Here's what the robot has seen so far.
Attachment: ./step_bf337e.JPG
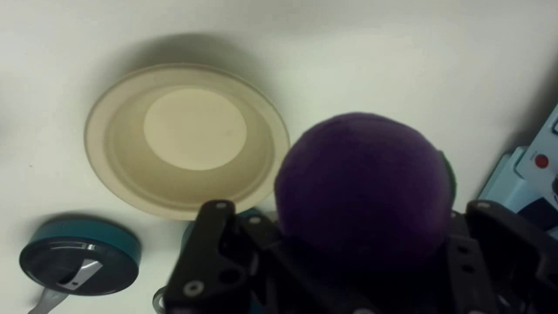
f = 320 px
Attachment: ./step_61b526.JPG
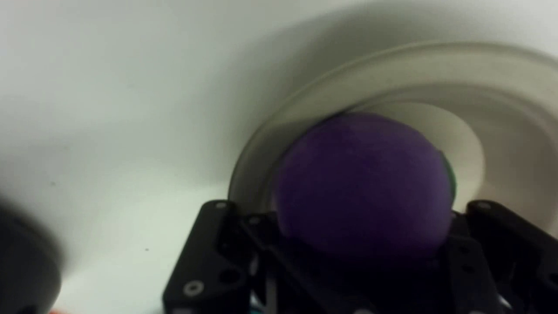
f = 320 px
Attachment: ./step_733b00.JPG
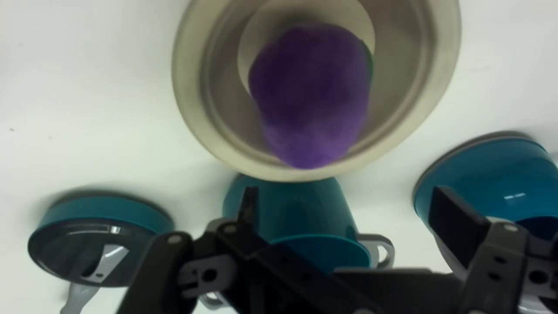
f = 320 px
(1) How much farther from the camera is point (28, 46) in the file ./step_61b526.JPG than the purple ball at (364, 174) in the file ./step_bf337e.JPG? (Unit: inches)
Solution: 1.2 inches
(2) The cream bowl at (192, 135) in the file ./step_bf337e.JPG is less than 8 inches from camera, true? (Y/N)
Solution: N
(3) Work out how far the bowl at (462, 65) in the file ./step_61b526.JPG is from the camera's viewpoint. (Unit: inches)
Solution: Approx. 3.9 inches
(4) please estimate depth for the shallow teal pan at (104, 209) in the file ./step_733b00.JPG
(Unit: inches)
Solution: Approx. 9.8 inches
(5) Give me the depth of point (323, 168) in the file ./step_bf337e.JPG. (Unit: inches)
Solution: Approx. 3.9 inches
